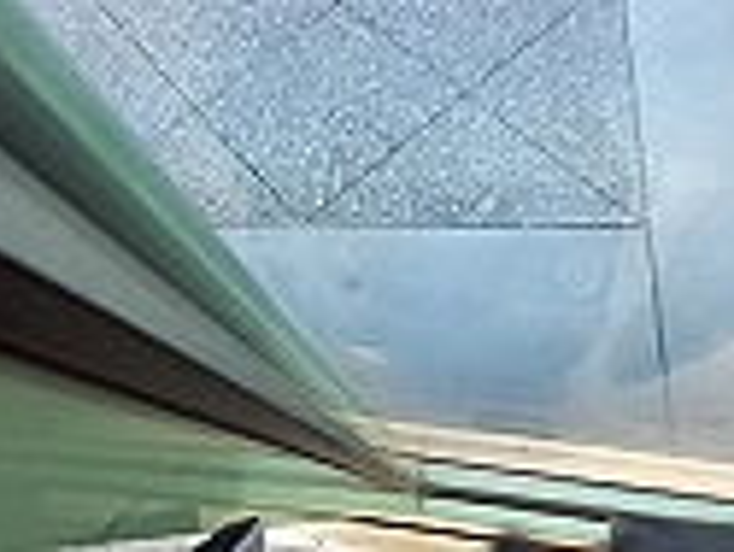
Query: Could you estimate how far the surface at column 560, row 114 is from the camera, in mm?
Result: The surface at column 560, row 114 sits about 1020 mm away.
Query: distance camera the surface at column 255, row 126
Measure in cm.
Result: It's 114.5 cm away.
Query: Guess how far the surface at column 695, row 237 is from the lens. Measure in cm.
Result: Looks like 92.1 cm.
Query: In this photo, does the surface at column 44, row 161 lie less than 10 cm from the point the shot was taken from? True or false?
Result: False
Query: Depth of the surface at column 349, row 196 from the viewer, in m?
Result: The surface at column 349, row 196 sits about 1.055 m away.
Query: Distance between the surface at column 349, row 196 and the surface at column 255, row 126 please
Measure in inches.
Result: 11.0 in
